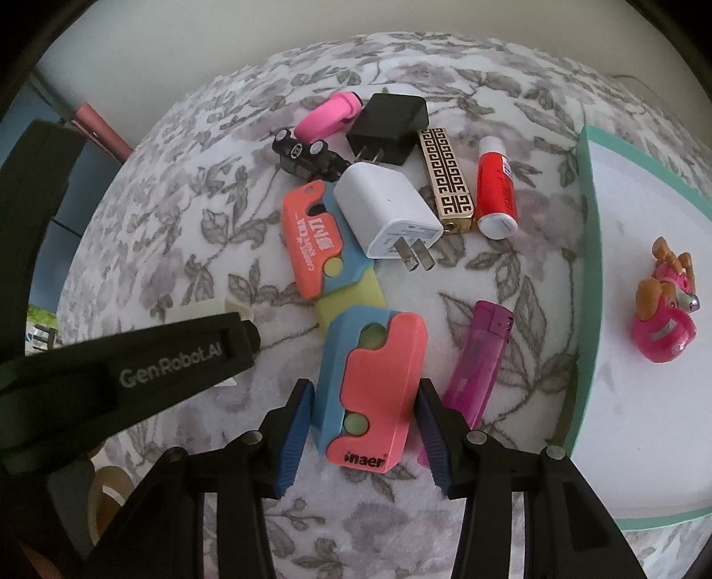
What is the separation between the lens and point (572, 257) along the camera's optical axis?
0.388 ft

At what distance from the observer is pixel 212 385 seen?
64 mm

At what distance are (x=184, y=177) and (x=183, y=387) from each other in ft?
1.00

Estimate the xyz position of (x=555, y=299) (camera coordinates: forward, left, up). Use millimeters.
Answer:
(116, -101, 7)

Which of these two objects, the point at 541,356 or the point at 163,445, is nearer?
the point at 541,356

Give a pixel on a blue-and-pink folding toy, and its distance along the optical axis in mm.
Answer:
(378, 370), 104 mm

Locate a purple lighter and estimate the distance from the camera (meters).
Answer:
(485, 356), 0.111 meters

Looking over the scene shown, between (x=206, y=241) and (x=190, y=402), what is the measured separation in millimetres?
127

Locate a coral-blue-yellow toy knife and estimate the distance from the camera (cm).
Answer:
(312,241), 13.8 cm

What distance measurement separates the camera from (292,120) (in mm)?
206

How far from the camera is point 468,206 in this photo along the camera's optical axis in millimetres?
127

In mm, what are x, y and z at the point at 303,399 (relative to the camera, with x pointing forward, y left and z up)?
(101, 22, -33)

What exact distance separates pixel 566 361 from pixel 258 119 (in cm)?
32.1

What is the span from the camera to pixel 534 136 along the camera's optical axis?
0.14m

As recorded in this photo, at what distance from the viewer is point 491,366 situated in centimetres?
11.0

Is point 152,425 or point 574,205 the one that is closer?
point 574,205

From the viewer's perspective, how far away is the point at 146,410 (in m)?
0.04

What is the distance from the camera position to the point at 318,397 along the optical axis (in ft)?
0.36

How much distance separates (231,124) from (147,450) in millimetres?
369

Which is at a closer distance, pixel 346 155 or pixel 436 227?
pixel 436 227

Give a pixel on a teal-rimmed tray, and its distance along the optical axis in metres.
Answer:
(588, 267), 0.107 metres
